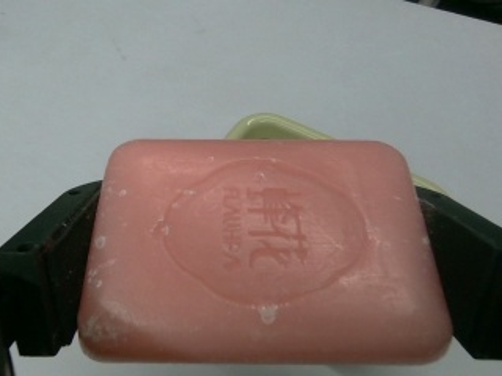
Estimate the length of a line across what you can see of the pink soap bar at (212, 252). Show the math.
Real size ≈ 7.2 cm
Edges: (90, 252), (430, 252)
Size in pixels = 430 - 90 = 340 px
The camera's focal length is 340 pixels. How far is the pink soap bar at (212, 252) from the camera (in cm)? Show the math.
Depth = focal length * real size / size in pixels = 340 * 7.2 / 340 = 7.2 cm
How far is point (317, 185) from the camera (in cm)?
7.7
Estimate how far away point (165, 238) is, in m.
0.072
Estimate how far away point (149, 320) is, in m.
0.064
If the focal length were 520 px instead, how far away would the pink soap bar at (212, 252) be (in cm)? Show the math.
Depth = focal length * real size / size in pixels = 520 * 7.2 / 340 = 11.0 cm
